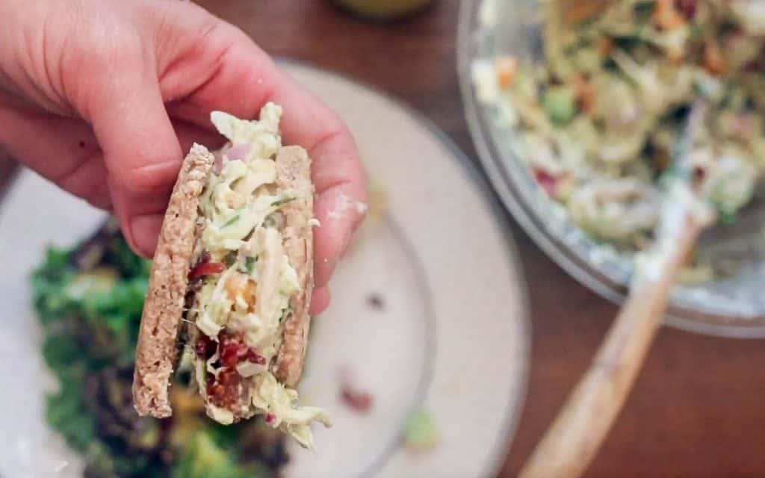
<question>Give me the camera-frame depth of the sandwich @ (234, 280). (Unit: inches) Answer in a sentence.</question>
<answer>The depth of the sandwich @ (234, 280) is 12.2 in.</answer>
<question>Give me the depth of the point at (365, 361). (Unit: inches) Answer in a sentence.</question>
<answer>The depth of the point at (365, 361) is 17.9 in.</answer>
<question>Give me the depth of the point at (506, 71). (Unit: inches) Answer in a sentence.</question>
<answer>The depth of the point at (506, 71) is 17.8 in.</answer>
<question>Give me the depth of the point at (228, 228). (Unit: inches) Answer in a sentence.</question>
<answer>The depth of the point at (228, 228) is 12.2 in.</answer>
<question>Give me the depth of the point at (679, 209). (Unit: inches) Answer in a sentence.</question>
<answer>The depth of the point at (679, 209) is 17.4 in.</answer>
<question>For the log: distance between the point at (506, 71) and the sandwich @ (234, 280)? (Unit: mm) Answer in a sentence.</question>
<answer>The point at (506, 71) and the sandwich @ (234, 280) are 190 mm apart.</answer>
